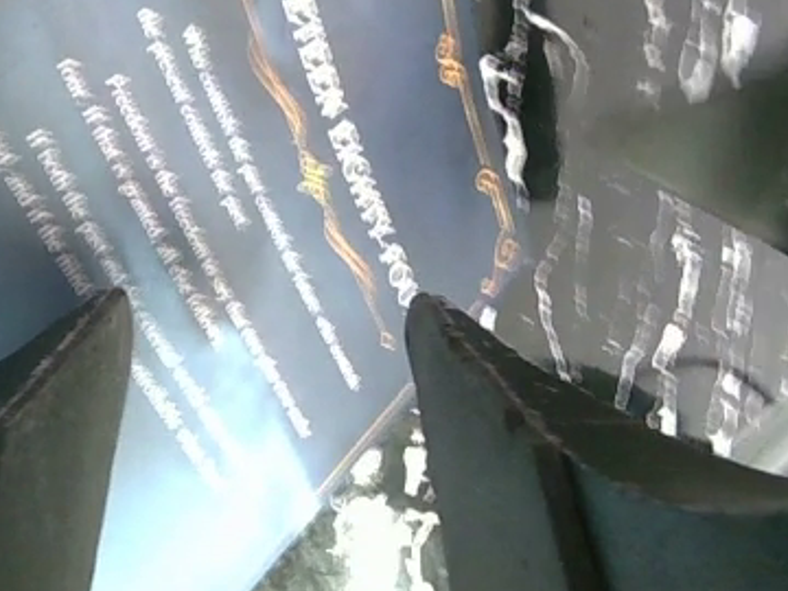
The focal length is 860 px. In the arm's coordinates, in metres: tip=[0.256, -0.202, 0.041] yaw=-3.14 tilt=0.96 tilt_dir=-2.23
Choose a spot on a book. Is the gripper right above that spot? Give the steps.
Book: pixel (176, 75)
Where the gripper would land: (204, 285)
Error right in the picture: about -0.008 m
Error up in the picture: about 0.040 m
Picture right, in the arm's axes = (cos(yaw), sin(yaw)) = (cos(-3.14), sin(-3.14)) = (-1.000, -0.002)
Picture up, in the arm's axes = (-sin(yaw), cos(yaw)) = (0.002, -1.000)
Move = error right * picture right + error up * picture up = -0.008 * (-1.000, -0.002) + 0.040 * (0.002, -1.000) = (0.008, -0.040) m
Goal = tip + move = (0.256, -0.202) + (0.008, -0.040) = (0.264, -0.242) m
Length of the move = sqrt(0.008^2 + (-0.040)^2) = 0.041 m
Lined up (within 0.02 m)? 0.041 >= 0.02, so no
